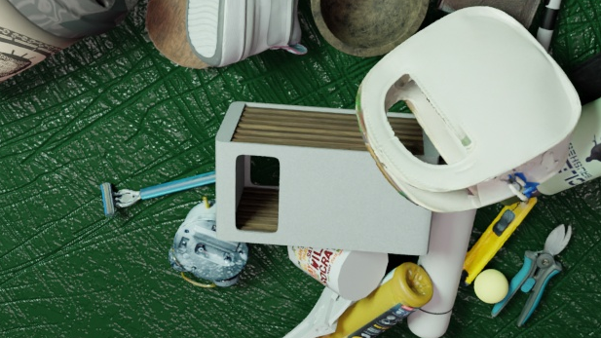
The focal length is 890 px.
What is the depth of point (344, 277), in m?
0.99
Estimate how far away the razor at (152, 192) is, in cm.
105.0
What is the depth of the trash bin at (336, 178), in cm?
97.4
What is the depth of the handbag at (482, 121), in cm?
88.6
